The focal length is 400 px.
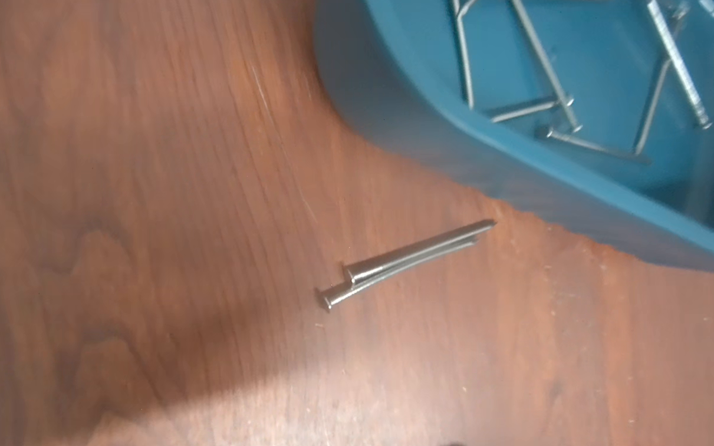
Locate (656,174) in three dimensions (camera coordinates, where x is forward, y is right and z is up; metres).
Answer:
(0.219, 0.151, 0.023)

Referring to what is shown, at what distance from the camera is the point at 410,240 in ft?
0.549

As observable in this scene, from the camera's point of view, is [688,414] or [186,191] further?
[688,414]

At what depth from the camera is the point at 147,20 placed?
0.424ft

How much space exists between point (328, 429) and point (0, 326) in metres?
0.115

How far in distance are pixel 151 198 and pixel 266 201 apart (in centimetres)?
3.9

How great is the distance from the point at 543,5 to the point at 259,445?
0.704 ft

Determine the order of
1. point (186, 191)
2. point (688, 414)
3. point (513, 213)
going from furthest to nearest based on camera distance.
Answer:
point (688, 414) > point (513, 213) > point (186, 191)

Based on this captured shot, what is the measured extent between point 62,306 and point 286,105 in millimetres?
99

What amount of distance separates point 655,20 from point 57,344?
297 millimetres

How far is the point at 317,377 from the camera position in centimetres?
15.0

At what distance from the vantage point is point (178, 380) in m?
0.130

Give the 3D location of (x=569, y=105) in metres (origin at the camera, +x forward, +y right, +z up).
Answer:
(0.198, 0.098, 0.051)

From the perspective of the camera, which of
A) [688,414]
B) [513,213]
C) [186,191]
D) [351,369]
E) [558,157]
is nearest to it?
[558,157]

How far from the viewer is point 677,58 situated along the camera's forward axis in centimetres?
22.4

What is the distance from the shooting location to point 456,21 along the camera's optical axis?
0.567ft

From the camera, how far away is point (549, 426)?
195 mm

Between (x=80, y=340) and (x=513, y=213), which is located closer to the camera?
(x=80, y=340)

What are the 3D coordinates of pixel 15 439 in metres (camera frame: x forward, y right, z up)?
(0.111, -0.106, -0.063)

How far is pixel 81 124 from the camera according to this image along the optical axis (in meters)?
0.121

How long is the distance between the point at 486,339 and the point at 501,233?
1.76 inches

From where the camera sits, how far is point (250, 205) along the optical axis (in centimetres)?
14.2

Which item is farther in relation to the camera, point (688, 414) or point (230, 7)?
point (688, 414)
